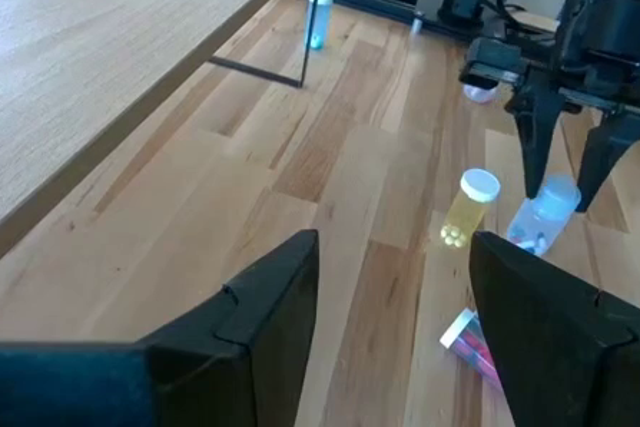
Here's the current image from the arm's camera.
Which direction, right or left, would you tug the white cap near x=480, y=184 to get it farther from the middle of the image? right
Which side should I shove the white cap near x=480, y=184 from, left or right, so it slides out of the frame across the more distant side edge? right
